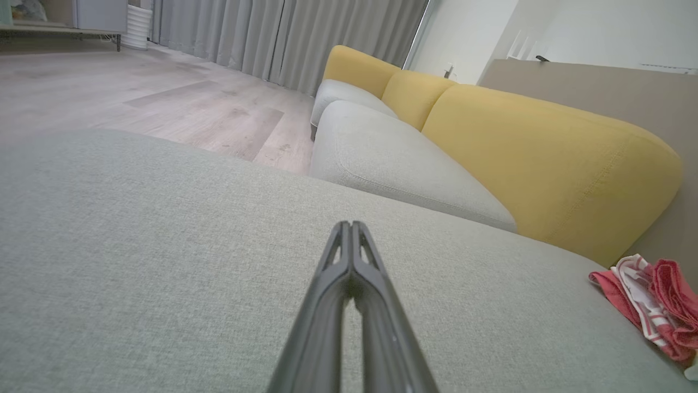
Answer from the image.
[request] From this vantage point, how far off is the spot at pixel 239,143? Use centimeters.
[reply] Around 136 centimeters.
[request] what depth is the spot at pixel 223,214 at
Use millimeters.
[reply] Around 256 millimeters.
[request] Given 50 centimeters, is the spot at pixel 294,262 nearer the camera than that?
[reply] Yes.
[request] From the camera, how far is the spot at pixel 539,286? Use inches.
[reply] Around 13 inches.
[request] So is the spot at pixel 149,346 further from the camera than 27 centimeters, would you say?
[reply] No.
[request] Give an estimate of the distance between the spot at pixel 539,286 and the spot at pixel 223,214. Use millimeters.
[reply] Around 391 millimeters.
